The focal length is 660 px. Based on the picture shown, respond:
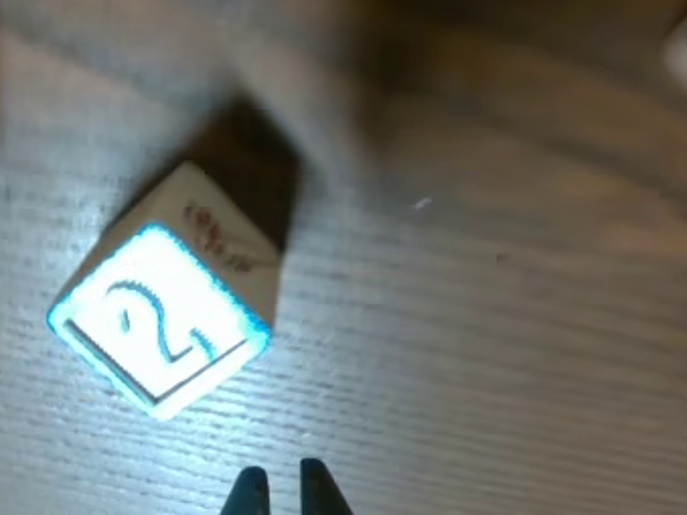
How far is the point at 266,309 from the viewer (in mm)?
114

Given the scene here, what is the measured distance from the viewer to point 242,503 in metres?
0.078

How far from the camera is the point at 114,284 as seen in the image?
0.104 meters

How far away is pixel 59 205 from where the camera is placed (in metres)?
0.130

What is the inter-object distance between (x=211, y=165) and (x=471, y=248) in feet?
0.179

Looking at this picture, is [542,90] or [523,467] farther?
[523,467]

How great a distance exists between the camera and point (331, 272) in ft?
0.453

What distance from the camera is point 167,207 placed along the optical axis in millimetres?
108

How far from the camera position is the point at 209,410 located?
15.3cm

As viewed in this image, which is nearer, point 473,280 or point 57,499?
point 473,280

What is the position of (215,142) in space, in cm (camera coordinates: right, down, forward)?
(-2.5, -2.2, 12.5)

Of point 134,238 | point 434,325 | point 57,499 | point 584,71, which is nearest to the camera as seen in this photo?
point 134,238

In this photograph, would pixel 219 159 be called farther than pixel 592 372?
No

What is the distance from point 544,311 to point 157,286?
0.269 feet

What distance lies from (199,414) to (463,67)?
0.096 m

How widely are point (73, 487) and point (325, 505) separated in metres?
0.114

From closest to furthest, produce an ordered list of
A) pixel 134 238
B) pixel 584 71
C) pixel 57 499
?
pixel 134 238, pixel 584 71, pixel 57 499

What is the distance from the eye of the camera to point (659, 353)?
0.149 m

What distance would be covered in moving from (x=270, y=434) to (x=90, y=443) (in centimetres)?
4.6

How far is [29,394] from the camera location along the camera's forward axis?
15.0cm

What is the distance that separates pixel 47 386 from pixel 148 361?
5.5 cm

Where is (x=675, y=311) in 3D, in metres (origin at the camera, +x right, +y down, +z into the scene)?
(0.068, 0.011, 0.144)

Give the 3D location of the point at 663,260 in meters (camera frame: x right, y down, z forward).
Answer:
(0.063, 0.001, 0.139)
